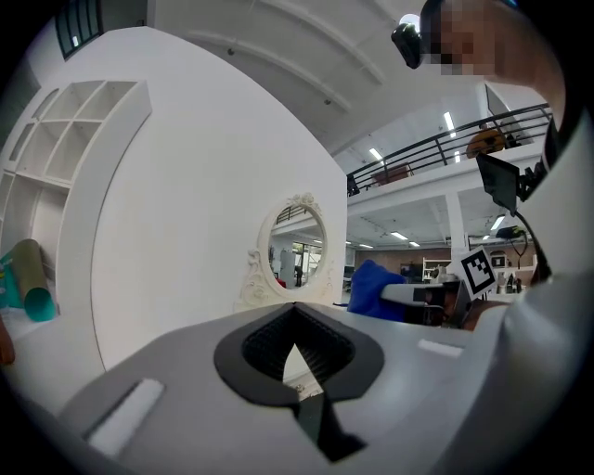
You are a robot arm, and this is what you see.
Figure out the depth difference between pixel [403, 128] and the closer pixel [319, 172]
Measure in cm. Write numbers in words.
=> one hundred fifty-one centimetres
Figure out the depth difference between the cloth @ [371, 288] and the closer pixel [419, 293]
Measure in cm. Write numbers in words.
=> five centimetres
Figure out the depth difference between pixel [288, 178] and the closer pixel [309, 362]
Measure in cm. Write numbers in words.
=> eighty-seven centimetres
